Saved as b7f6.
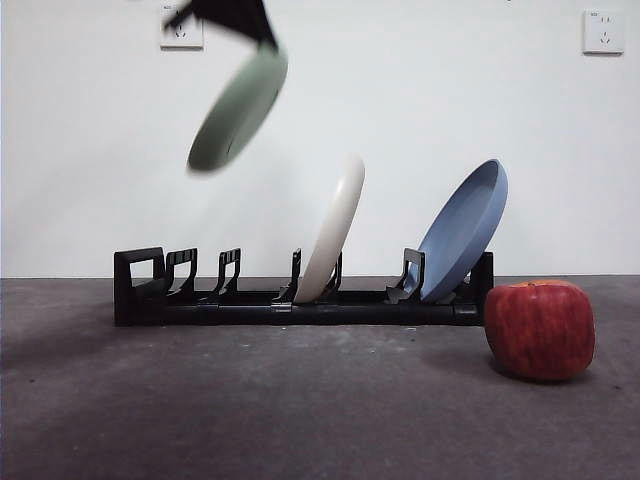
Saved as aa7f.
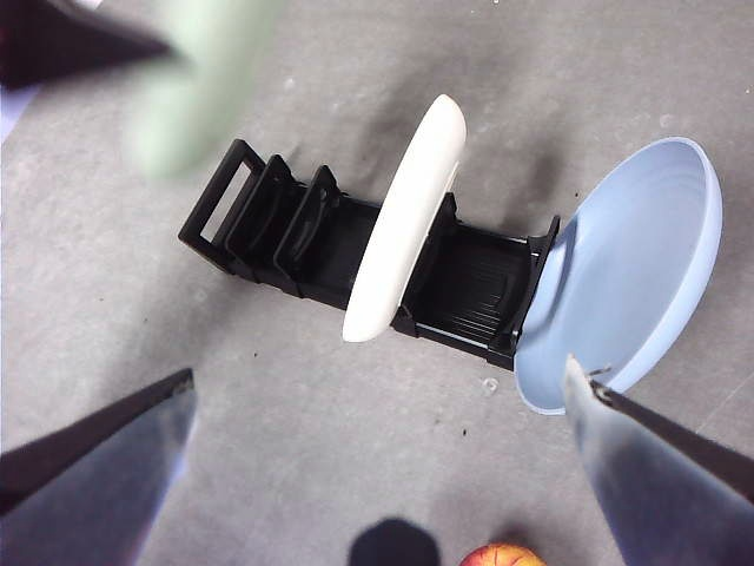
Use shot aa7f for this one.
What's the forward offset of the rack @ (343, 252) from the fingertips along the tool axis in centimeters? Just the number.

39.1

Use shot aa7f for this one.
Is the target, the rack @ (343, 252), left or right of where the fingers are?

left

